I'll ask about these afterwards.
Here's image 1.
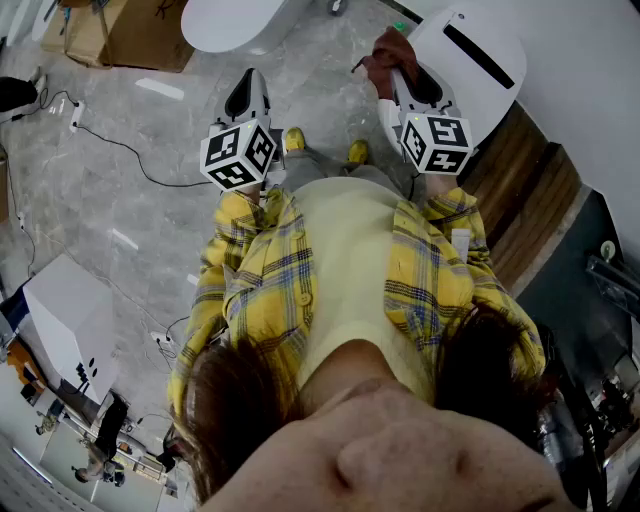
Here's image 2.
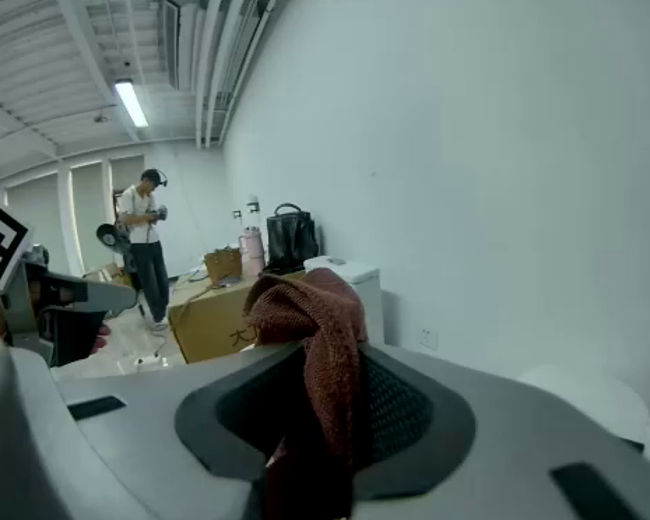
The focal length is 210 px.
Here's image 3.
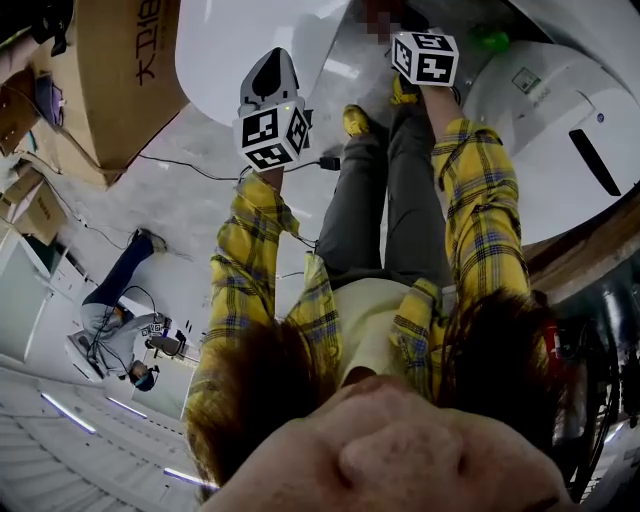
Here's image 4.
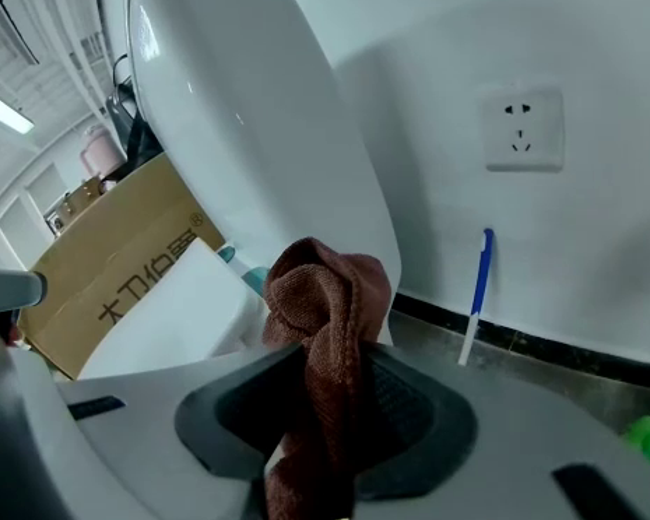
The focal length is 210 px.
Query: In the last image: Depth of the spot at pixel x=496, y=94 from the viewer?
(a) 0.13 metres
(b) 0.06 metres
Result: a
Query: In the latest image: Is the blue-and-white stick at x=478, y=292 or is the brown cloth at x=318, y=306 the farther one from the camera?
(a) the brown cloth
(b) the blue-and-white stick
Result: b
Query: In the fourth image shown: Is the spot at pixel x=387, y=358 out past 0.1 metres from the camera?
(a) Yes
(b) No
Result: b
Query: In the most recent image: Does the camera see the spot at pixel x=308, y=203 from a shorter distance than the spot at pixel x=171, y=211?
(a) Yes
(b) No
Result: a
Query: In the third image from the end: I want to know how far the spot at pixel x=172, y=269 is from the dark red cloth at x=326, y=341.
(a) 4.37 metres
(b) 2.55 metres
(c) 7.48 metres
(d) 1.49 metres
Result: a
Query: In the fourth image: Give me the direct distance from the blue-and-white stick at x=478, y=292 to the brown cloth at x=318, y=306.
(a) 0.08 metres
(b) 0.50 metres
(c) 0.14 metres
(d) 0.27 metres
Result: d
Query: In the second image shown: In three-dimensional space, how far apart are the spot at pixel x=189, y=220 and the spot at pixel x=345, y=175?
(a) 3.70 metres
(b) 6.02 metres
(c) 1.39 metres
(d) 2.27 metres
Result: a
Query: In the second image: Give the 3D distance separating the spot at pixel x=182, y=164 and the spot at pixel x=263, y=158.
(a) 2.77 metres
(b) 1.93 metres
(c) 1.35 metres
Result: a
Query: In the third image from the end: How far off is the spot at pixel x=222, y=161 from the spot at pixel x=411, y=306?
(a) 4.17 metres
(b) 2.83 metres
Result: a
